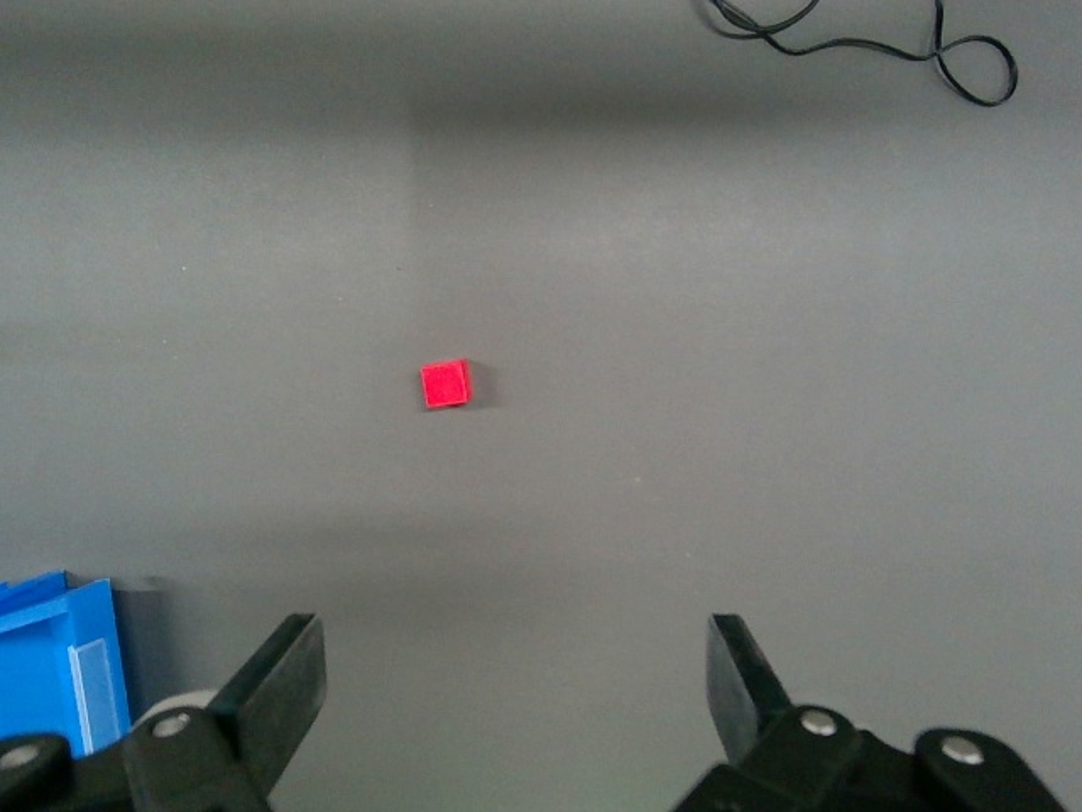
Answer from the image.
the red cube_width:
4.5 cm
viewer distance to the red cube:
56.3 cm
